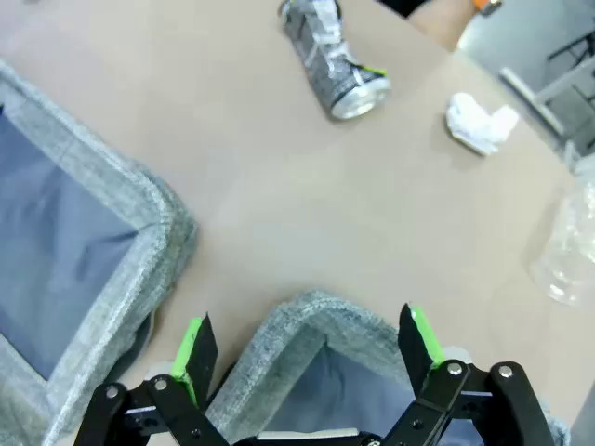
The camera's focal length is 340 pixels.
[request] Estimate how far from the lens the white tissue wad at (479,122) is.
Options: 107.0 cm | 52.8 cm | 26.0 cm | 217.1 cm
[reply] 26.0 cm
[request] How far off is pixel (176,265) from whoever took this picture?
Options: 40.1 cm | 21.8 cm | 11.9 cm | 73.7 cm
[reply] 21.8 cm
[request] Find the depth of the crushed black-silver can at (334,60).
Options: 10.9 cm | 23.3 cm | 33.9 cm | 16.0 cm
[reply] 23.3 cm
